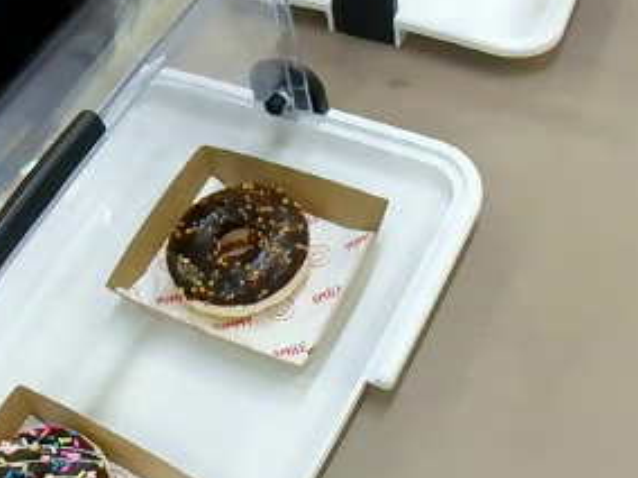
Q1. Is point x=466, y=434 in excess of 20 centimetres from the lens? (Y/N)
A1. Y

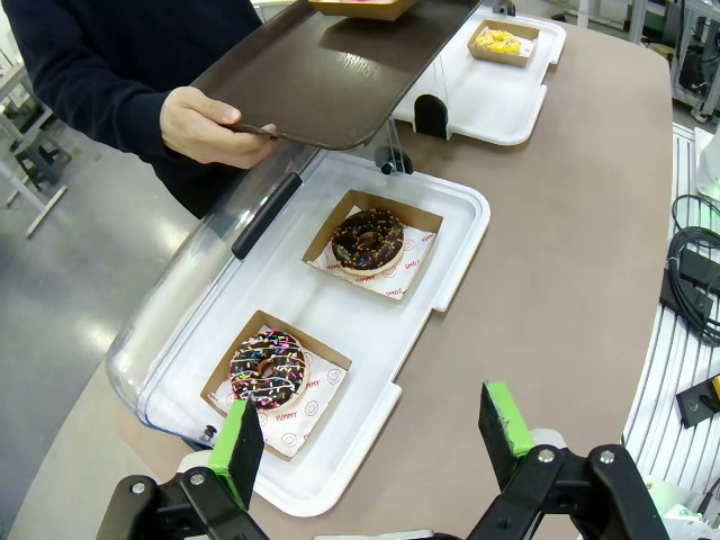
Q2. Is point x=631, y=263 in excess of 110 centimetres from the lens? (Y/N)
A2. N

